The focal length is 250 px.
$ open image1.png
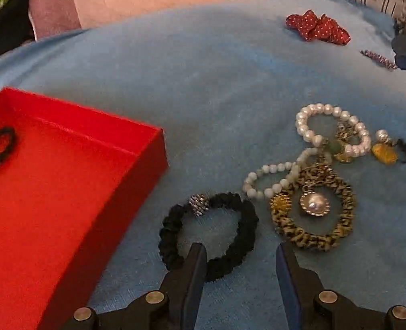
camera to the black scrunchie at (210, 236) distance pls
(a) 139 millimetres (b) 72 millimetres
a
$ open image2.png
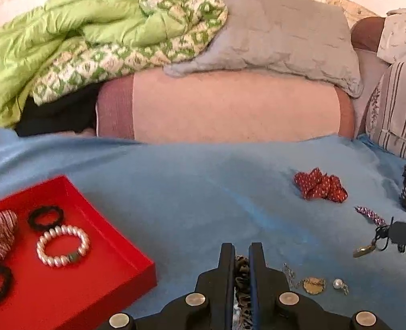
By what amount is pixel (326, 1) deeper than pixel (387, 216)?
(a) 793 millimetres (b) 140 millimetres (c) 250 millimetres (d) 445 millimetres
d
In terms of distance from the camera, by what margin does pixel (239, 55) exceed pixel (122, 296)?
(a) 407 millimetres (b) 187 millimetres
a
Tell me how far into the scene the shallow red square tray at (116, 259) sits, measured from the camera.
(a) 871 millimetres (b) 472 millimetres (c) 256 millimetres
c
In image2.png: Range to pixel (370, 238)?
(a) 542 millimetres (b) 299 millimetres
b
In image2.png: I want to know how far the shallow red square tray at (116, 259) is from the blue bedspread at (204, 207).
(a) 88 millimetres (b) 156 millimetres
b
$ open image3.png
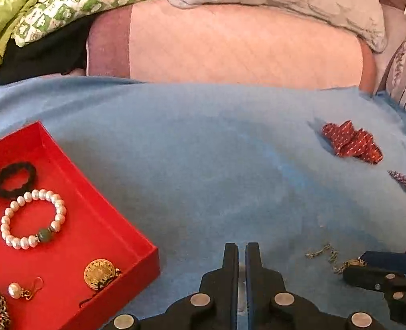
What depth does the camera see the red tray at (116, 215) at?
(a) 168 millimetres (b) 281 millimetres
a
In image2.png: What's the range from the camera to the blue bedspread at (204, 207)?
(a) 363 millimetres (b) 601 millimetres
a
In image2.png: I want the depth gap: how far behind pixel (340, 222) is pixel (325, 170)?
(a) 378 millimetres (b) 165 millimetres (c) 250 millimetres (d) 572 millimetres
b
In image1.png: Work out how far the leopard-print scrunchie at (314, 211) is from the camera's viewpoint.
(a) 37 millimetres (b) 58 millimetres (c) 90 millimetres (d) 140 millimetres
d
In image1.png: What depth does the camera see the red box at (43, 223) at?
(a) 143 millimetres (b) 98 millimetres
a
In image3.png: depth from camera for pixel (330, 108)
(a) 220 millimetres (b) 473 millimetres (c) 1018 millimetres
b
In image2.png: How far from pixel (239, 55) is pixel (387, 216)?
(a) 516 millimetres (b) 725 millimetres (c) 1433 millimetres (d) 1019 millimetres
a
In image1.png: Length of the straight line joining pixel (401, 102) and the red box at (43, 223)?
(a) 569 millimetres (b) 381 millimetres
b
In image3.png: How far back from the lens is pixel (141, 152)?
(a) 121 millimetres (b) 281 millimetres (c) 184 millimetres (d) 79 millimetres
b
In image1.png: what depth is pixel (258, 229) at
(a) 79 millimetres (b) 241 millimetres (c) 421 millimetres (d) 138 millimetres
d
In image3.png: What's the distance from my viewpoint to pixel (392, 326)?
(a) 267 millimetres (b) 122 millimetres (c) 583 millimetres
b
